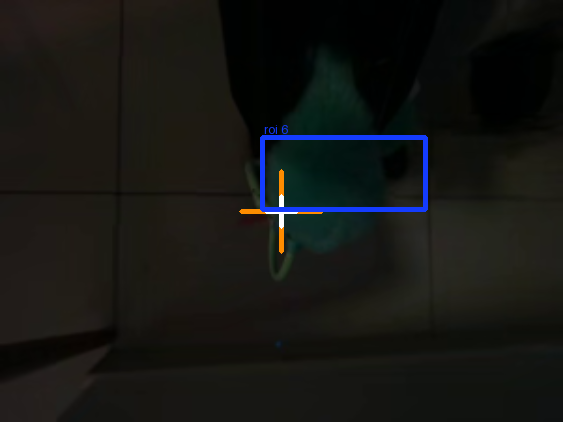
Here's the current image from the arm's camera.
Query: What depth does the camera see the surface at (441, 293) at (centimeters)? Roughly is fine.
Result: approx. 71cm
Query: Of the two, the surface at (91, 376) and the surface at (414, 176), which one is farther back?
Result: the surface at (414, 176)
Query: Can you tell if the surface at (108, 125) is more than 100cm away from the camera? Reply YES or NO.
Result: NO
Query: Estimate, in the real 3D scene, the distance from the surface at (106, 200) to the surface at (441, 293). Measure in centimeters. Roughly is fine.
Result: approx. 67cm
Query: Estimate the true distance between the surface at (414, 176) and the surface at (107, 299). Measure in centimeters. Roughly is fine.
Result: approx. 62cm
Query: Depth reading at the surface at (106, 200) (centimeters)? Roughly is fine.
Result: approx. 62cm
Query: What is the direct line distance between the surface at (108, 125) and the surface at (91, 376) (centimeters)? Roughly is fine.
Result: approx. 43cm
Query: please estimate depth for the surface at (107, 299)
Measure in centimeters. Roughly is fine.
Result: approx. 62cm
